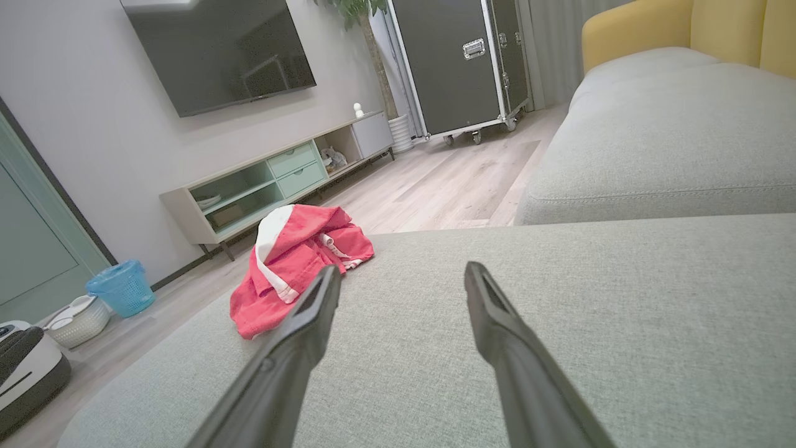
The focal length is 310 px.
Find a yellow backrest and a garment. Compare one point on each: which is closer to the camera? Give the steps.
Yellow backrest: pixel (725, 19), depth ~ 113.7 cm
Garment: pixel (311, 238), depth ~ 41.6 cm
Comparison: 41.6 < 113.7
Closer to the camera: garment
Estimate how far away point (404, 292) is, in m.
0.326
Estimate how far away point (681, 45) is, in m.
1.780
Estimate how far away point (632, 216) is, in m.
0.460
